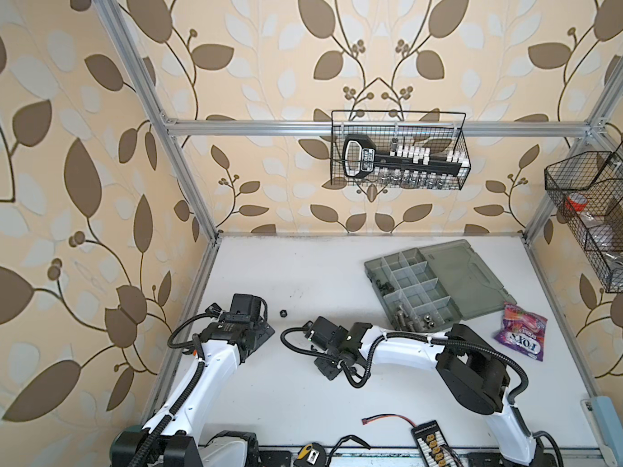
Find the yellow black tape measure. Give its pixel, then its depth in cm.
(311, 453), 74.9 cm
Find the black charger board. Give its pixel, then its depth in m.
(432, 443), 0.771 m
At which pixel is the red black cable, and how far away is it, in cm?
(368, 418), 82.6 cm
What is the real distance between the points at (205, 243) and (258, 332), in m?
0.639
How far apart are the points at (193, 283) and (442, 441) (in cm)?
92.3
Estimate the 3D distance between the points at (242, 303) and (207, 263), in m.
0.634
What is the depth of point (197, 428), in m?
0.457
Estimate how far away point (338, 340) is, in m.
0.727
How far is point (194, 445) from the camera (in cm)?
41.3
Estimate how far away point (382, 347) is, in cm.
62.4
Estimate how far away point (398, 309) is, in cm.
101.4
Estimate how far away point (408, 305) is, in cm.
98.3
